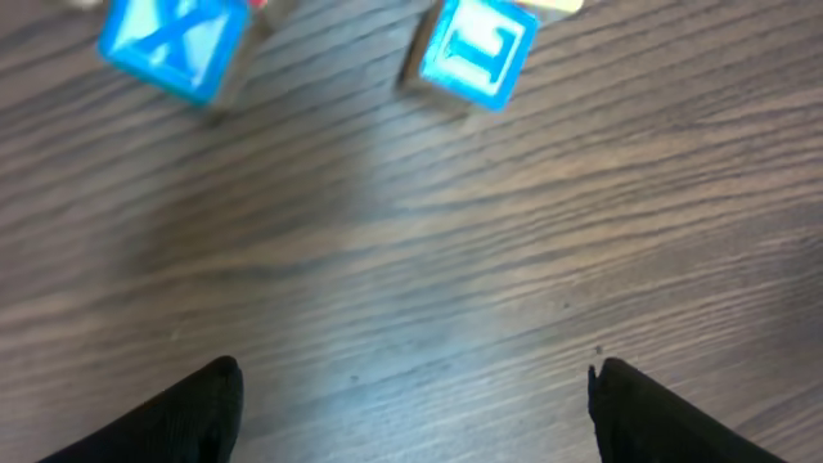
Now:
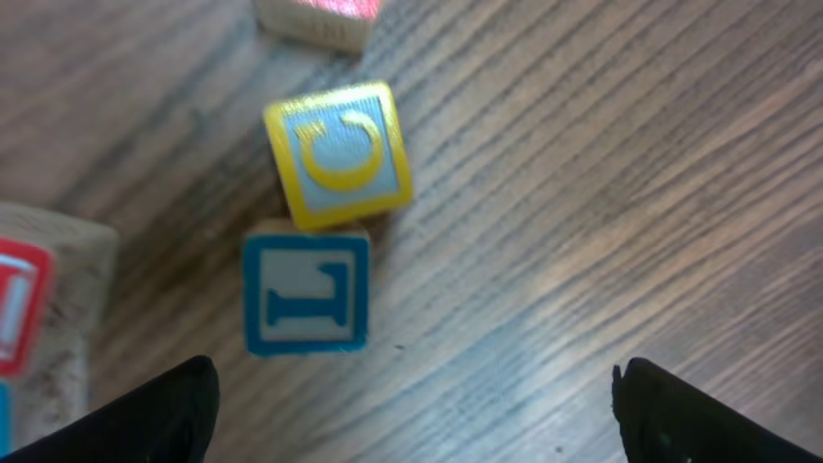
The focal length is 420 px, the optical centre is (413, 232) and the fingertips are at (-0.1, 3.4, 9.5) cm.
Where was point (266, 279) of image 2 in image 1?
[459, 19]
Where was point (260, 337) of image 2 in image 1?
[434, 63]
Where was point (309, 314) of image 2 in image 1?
[475, 62]
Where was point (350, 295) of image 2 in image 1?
[508, 60]
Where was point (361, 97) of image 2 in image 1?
out of view
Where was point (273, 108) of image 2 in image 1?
out of view
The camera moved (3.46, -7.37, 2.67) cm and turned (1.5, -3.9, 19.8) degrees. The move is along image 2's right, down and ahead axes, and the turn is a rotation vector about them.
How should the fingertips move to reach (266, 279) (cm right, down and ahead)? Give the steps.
Match in image 1: (459, 19)
Lens distortion: small
With the camera's turn undone = (459, 19) rotated by (-1.5, 3.9, -19.8) degrees = (414, 24)
Shift in y = 24 - 279 = -255 px
Pixels from centre = 24 - 232 = -208 px
Depth = (focal length · move down - pixels from centre · move ahead) / shift = (420 · (-7.37) - (-208) · 2.67) / (-255) = (-3095.4 - (-555.36)) / (-255) = -2540.04 / (-255) = 10.0 cm
Right of the camera = (x - centre x) · depth / focal length = (266 - 413) · 10.0 / 420 = -3.5 cm
Down from the camera = (y - centre y) · depth / focal length = (279 - 232) · 10.0 / 420 = 1.1 cm
Offset = (right, down, depth) - fingertips = (-3.5, 1.1, 10.0) - (-0.1, 3.4, 9.5) = (-3.4, -2.3, 0.5) cm
Between the fingers? maybe
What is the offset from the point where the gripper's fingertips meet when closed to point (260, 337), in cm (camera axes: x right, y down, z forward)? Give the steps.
Match in image 1: (434, 63)
Lens distortion: small
With the camera's turn undone = (434, 63) rotated by (-1.5, 3.9, -19.8) degrees = (406, 73)
Shift in y = 73 - 337 = -264 px
Pixels from centre = 73 - 232 = -159 px
Depth = (focal length · move down - pixels from centre · move ahead) / shift = (420 · (-7.37) - (-159) · 2.67) / (-264) = (-3095.4 - (-424.53)) / (-264) = -2670.87 / (-264) = 10.1 cm
Right of the camera = (x - centre x) · depth / focal length = (260 - 413) · 10.1 / 420 = -3.7 cm
Down from the camera = (y - centre y) · depth / focal length = (337 - 232) · 10.1 / 420 = 2.5 cm
Offset = (right, down, depth) - fingertips = (-3.7, 2.5, 10.1) - (-0.1, 3.4, 9.5) = (-3.6, -0.9, 0.6) cm
Between the fingers? maybe
